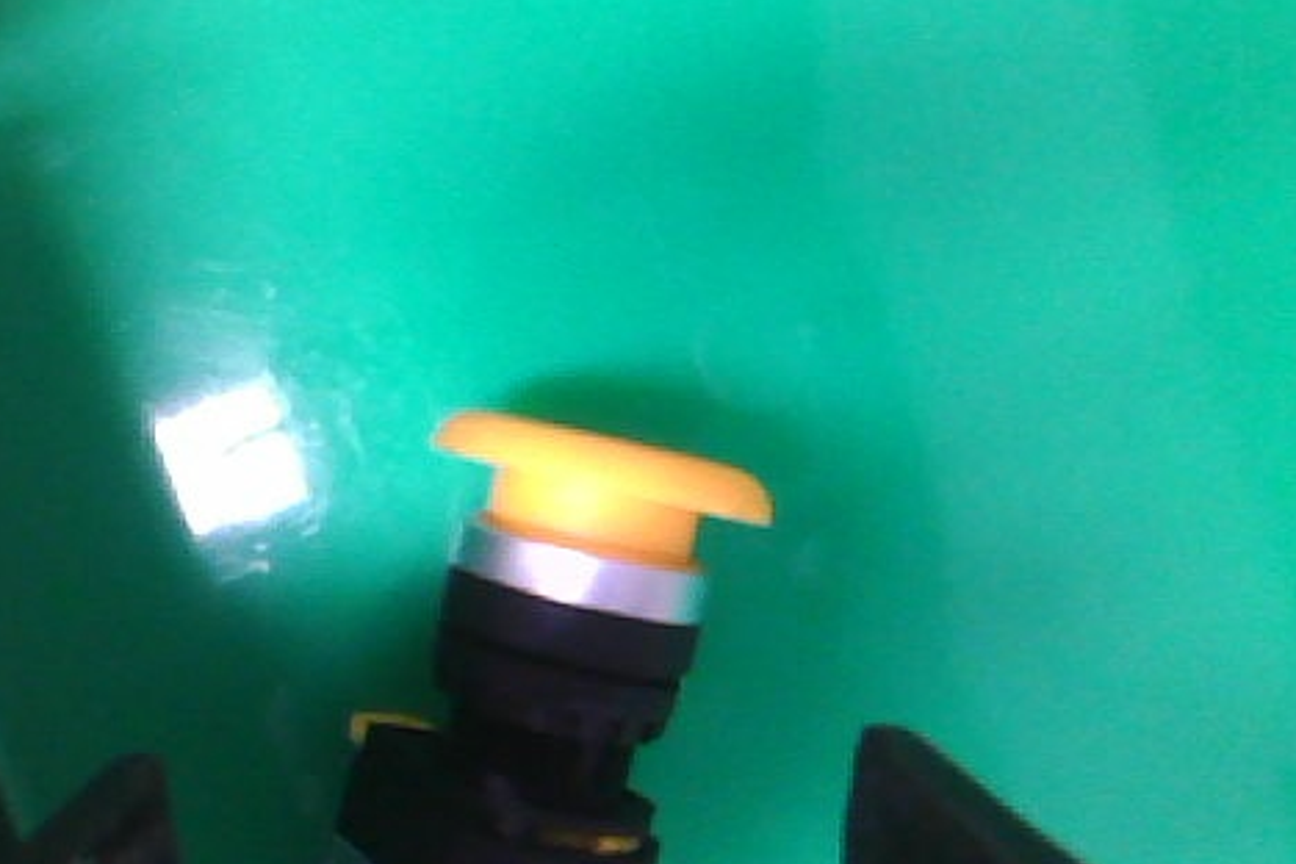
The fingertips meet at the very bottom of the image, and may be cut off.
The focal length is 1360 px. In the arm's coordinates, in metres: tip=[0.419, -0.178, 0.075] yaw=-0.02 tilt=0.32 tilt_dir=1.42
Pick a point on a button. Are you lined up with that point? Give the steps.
Button: at (577, 596)
Spot straight below the gripper: (527, 802)
Gap right in the picture ≈ 0.005 m
Gap up in the picture ≈ 0.020 m
Picture right, in the arm's axes = (cos(yaw), sin(yaw)) = (cos(-0.02), sin(-0.02)) = (1.000, -0.020)
Picture up, in the arm's axes = (-sin(yaw), cos(yaw)) = (0.020, 1.000)
Move = gap right * picture right + gap up * picture up = 0.005 * (1.000, -0.020) + 0.020 * (0.020, 1.000) = (0.005, 0.020) m
New position = tip + move = (0.419, -0.178) + (0.005, 0.020) = (0.424, -0.158) m
Distance to move = sqrt(0.005^2 + 0.020^2) = 0.021 m
Lined up (within 0.02 m)? 0.021 >= 0.02, so no
